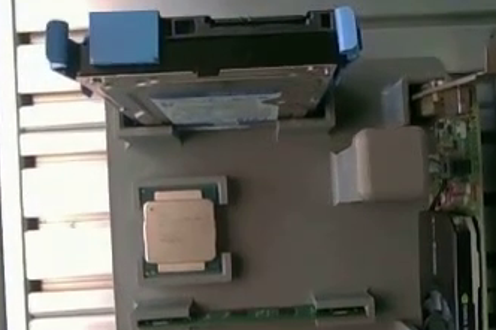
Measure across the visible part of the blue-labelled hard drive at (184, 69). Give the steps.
True span ≈ 11.0 cm
Endpoints: (59, 71), (344, 67)
Span in pixels = √((344 − 59)² + (71 − 67)²) = 285 px
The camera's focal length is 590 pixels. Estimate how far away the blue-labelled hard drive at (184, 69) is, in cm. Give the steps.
Distance from the camera = focal length × true span / span in pixels = 590 × 11.0 / 285 = 22.8 cm
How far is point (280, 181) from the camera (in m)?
0.373
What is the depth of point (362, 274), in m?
0.372
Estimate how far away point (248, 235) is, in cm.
37.1
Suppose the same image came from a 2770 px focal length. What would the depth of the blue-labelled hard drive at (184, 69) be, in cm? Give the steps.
Distance from the camera = focal length × true span / span in pixels = 2770 × 11.0 / 285 = 106.9 cm
